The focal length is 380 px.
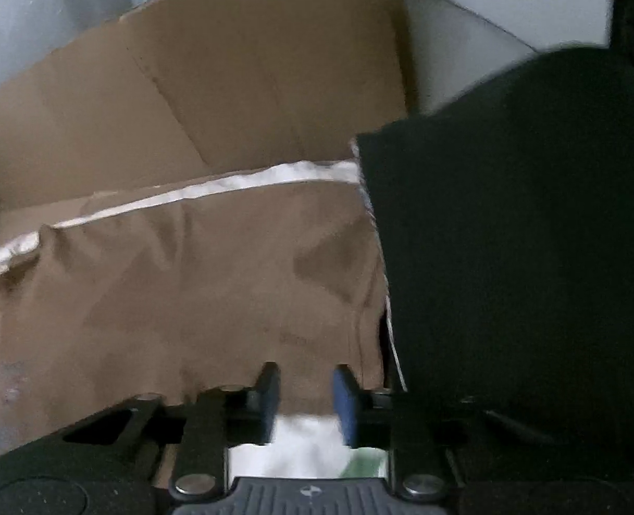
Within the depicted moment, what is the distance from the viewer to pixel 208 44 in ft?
0.929

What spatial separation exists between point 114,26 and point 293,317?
32.7 cm

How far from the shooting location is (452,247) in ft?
0.514

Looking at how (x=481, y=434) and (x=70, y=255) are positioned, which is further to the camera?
(x=70, y=255)

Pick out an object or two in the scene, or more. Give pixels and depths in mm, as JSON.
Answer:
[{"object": "black garment", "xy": [550, 239], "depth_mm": 137}]

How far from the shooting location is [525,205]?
0.484 feet

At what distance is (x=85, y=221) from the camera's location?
399mm

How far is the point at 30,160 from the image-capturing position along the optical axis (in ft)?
1.509

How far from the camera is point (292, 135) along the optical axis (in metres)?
0.353

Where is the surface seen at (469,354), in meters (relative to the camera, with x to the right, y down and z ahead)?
(0.059, 0.037, 0.139)

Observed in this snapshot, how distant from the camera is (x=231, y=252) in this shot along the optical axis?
0.988 ft

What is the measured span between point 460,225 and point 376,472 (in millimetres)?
124

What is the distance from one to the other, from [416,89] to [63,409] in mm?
384

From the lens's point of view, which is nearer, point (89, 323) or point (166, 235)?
point (89, 323)

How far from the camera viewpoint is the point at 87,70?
33.3 centimetres

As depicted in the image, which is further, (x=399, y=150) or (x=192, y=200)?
(x=192, y=200)

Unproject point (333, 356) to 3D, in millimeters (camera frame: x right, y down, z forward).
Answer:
(10, 58, 222)

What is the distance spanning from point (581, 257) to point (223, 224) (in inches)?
10.70
